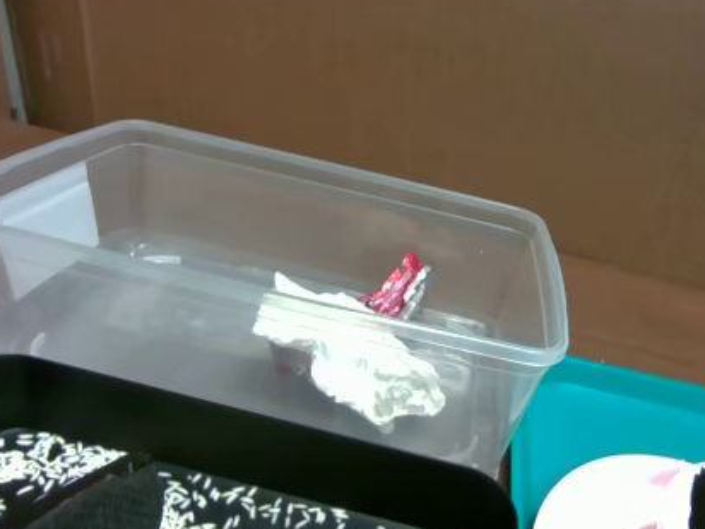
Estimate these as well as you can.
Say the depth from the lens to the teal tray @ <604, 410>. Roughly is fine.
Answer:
about 39 centimetres
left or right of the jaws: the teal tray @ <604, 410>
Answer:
right
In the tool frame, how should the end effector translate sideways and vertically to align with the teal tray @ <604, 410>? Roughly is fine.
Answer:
12 centimetres to the right; 18 centimetres down
